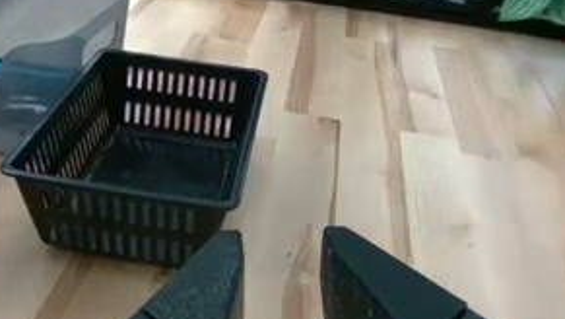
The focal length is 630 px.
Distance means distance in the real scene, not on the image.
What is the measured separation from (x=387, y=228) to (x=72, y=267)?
180mm

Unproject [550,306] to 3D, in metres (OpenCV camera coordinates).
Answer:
(0.138, 0.076, 0.341)

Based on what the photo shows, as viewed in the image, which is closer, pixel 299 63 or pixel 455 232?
pixel 455 232

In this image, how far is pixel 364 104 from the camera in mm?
515

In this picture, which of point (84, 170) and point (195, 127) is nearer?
point (84, 170)

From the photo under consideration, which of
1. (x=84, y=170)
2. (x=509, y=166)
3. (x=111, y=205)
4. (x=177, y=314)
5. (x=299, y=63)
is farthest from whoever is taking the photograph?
(x=299, y=63)

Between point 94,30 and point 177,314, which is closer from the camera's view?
point 177,314

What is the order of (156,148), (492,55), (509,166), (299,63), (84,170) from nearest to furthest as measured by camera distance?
(84,170) < (156,148) < (509,166) < (299,63) < (492,55)

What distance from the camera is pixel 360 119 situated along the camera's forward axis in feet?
1.610

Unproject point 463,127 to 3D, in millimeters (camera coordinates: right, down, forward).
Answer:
(139, -25, 504)

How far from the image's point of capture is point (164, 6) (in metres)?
0.652

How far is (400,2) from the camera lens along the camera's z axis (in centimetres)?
71.9

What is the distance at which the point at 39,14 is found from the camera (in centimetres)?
47.6

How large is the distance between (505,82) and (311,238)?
0.319m

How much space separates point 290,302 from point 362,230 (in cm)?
7.7

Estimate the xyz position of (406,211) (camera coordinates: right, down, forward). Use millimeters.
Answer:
(75, 31, 397)

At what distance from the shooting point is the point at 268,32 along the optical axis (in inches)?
24.68

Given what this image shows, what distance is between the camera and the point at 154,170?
387mm

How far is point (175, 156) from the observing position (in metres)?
0.403

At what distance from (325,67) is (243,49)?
0.077 meters

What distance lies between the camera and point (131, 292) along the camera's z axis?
303 mm

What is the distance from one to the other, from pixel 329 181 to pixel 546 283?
0.137 meters

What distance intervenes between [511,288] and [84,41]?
0.917ft
